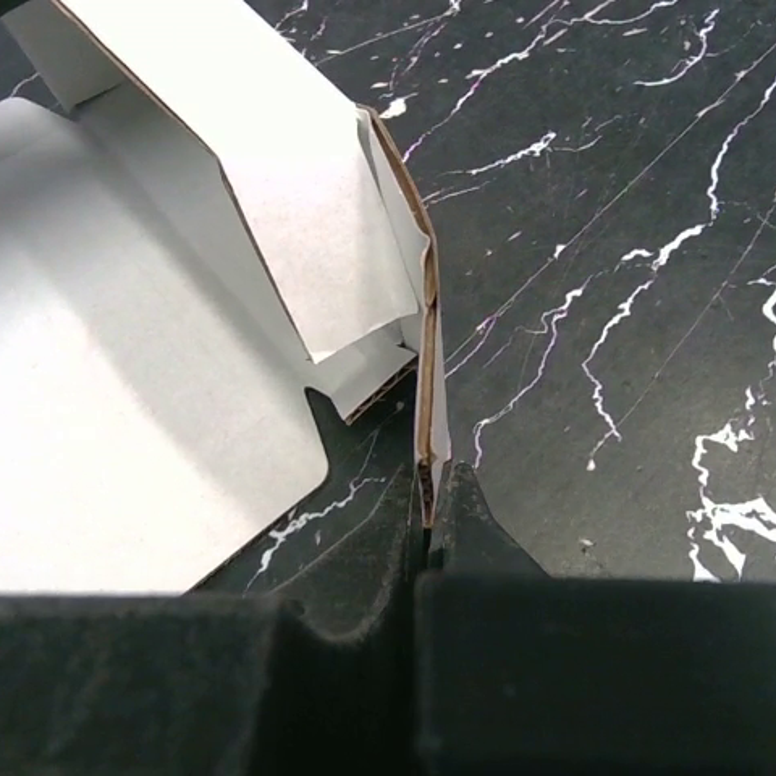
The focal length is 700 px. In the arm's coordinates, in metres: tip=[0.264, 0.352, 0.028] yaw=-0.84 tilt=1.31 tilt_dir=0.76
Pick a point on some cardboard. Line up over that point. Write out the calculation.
Cardboard: pixel (83, 298)
Spot straight below the gripper: (442, 495)
Error right in the image ~ -0.097 m
Error up in the image ~ 0.056 m
Image right, in the arm's axes = (cos(yaw), sin(yaw)) = (cos(-0.84), sin(-0.84)) = (0.667, -0.745)
Image up, in the arm's axes = (-sin(yaw), cos(yaw)) = (0.745, 0.667)
Move = error right * image right + error up * image up = -0.097 * (0.667, -0.745) + 0.056 * (0.745, 0.667) = (-0.023, 0.110) m
Target = tip + move = (0.264, 0.352) + (-0.023, 0.110) = (0.241, 0.462) m
Distance to move = sqrt((-0.023)**2 + 0.110**2) = 0.112 m
Lined up before the move (within 0.02 m)? 0.112 >= 0.02, so no
